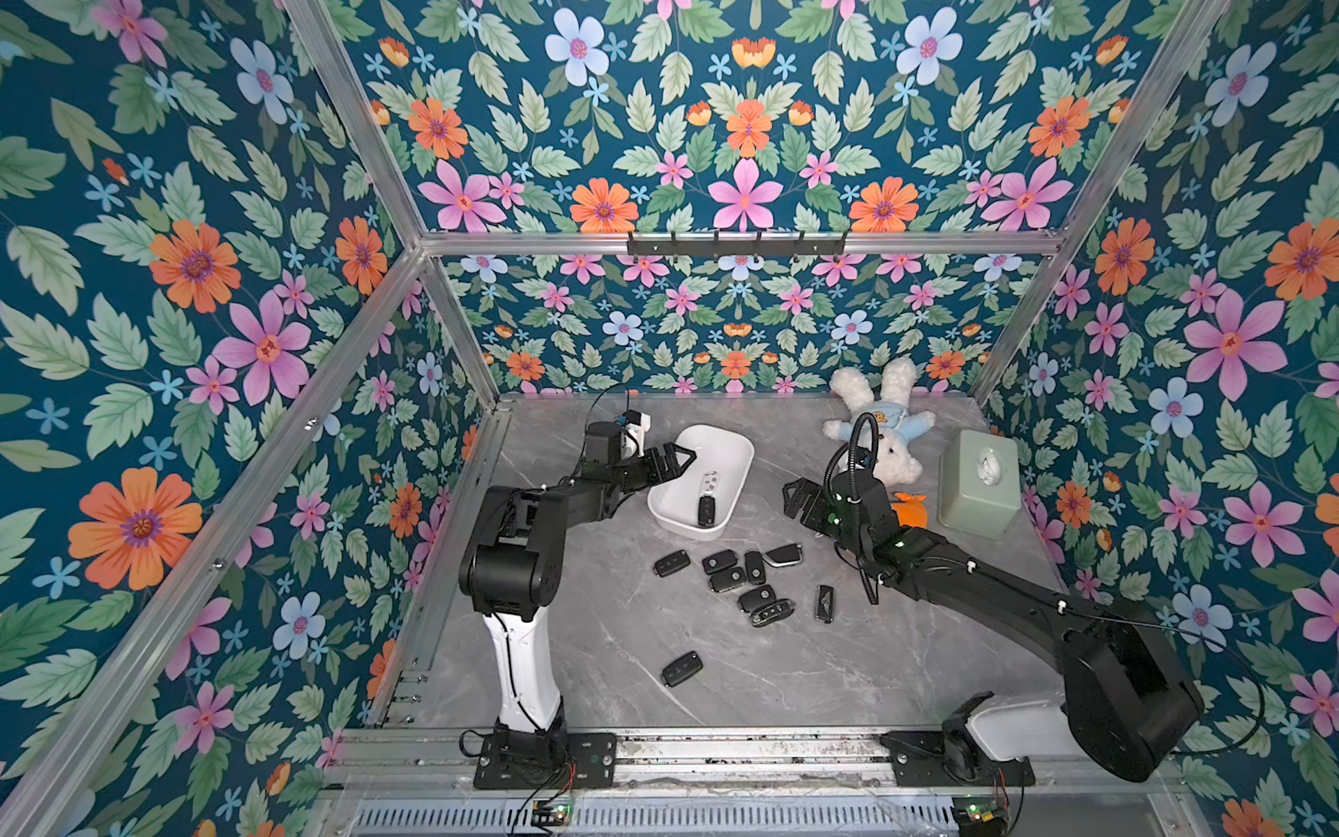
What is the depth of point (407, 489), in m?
0.961
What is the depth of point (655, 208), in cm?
91.3
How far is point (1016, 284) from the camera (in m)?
1.044
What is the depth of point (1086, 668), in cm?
42.4
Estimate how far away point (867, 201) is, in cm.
90.4
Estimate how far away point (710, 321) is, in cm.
110.9
